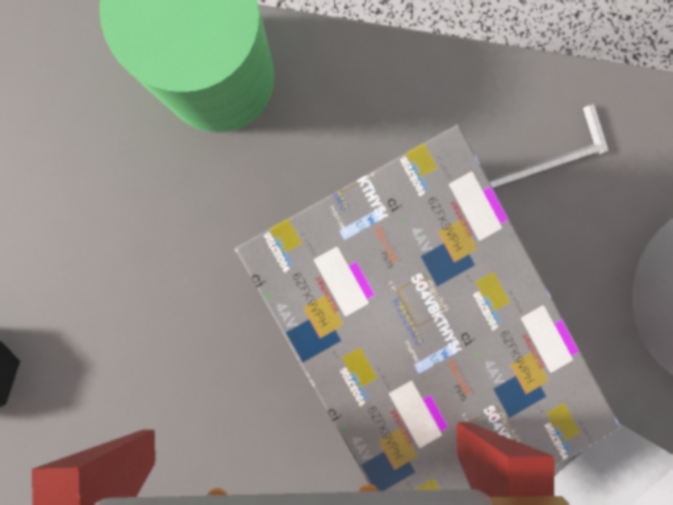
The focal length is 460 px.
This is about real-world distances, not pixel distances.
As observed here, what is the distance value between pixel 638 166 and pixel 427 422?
17.8cm

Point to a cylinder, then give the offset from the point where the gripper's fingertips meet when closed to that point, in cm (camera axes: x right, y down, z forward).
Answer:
(195, 57), offset (-4.0, -13.3, 0.8)

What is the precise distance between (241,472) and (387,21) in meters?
1.15

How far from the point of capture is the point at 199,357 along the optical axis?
0.23 meters

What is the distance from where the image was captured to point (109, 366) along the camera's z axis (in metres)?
0.23

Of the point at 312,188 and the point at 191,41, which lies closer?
the point at 191,41

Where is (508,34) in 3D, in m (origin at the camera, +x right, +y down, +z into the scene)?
(0.430, -0.545, 1.151)

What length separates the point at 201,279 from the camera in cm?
22.6

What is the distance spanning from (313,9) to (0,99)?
105.2 cm

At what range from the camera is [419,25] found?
3.741 feet

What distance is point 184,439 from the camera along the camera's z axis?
0.23m

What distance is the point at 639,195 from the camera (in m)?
0.23

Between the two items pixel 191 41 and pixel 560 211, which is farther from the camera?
pixel 560 211

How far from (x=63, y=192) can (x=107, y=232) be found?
0.091 feet

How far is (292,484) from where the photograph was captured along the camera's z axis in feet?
0.76

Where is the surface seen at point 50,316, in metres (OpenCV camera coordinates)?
(-0.139, 0.031, 0.223)

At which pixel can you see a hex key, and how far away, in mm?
(559, 159), 228 mm

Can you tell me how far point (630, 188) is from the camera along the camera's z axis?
9.25 inches

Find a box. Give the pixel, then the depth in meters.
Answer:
(425, 320), 0.155 meters
